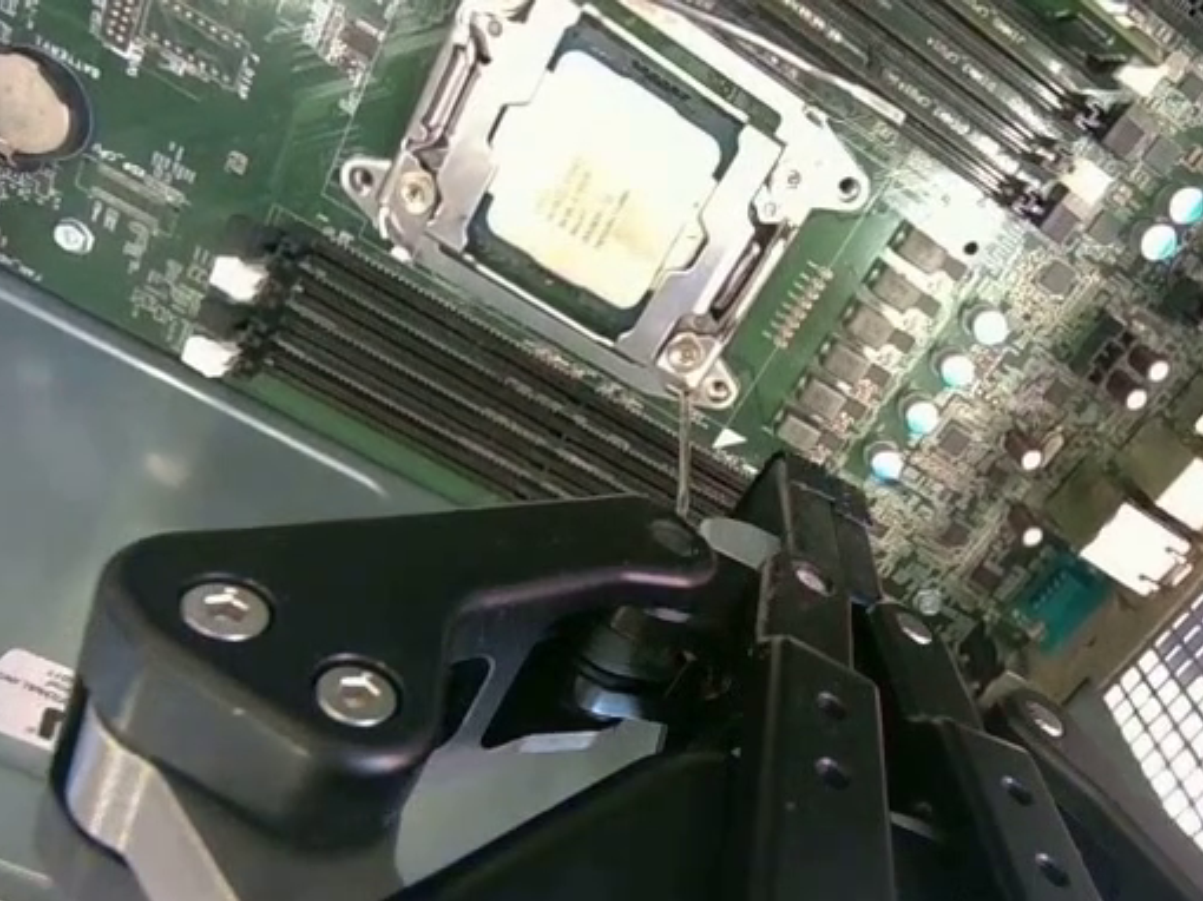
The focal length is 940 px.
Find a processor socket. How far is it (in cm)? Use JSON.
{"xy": [579, 178], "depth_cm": 20.4}
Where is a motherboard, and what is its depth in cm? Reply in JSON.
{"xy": [918, 246], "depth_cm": 21.2}
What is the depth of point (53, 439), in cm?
18.9
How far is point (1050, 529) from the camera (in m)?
0.252
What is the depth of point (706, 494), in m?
0.247
